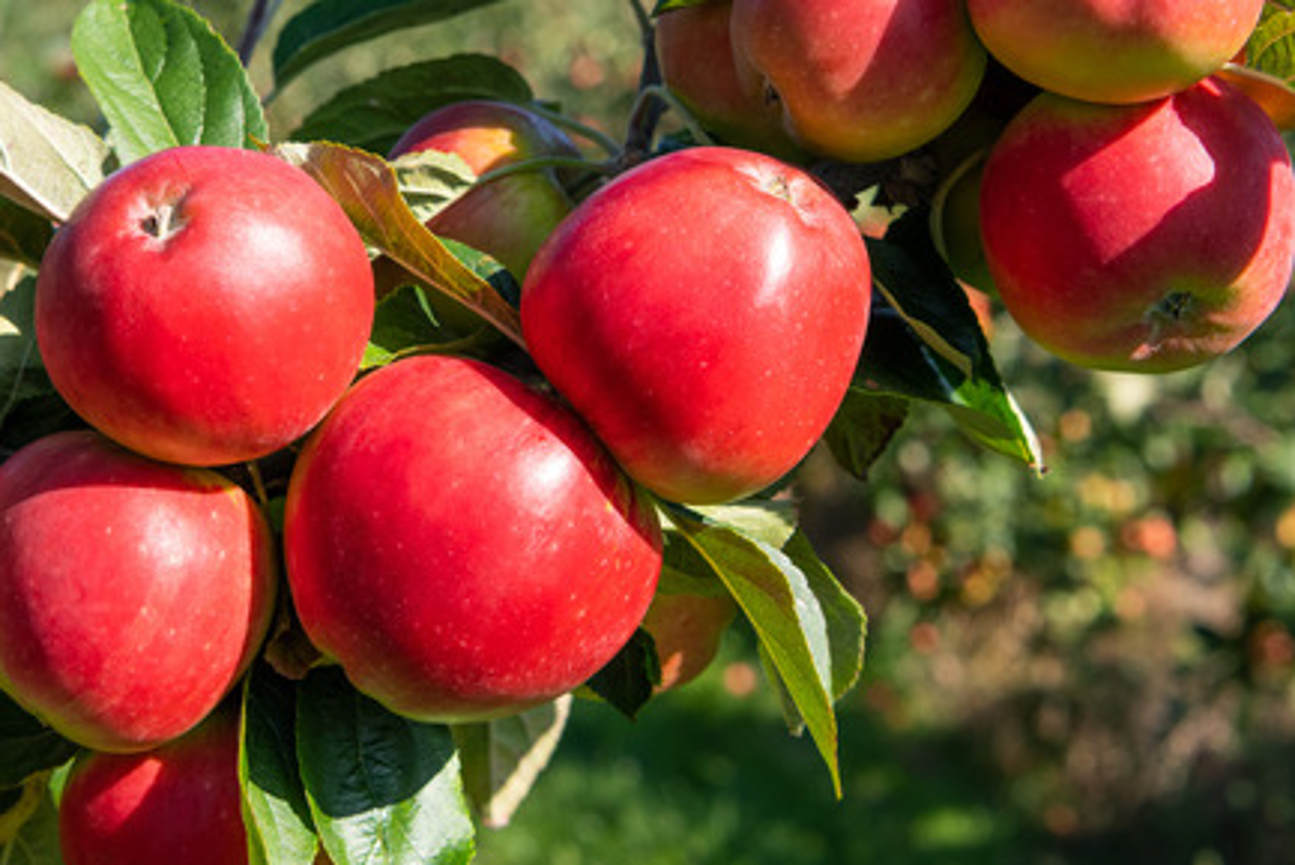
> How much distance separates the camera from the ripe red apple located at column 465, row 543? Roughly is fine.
The ripe red apple located at column 465, row 543 sits 40cm from the camera.
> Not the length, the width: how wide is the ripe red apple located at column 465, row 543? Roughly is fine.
The span of the ripe red apple located at column 465, row 543 from edge to edge is 7cm.
